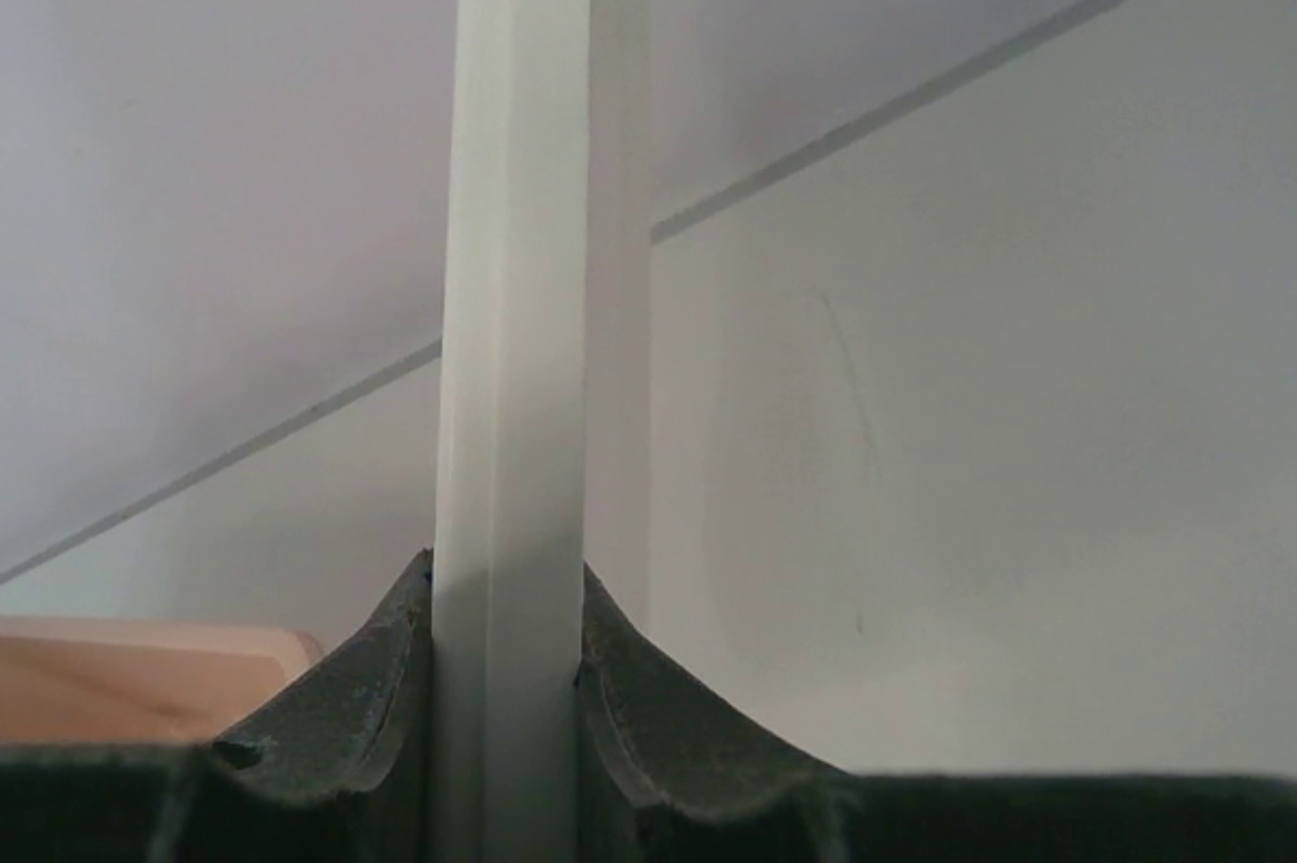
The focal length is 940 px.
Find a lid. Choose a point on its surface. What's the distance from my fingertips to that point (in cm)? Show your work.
Where the fingertips would meet: at (501, 571), depth ≈ 14.9 cm
Lid: at (519, 267), depth ≈ 10.6 cm
Ahead = object depth - fingertip depth = 10.6 - 14.9 = -4.3 cm
Right of the fingertips ≈ 0.3 cm
Down from the fingertips ≈ -3.9 cm
Total distance = √(ahead² + right² + down²) = √((-4.3)² + 0.3² + (-3.9)²) = 5.8 cm
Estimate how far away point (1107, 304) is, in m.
0.366
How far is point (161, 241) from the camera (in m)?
0.567
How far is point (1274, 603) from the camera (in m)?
0.287
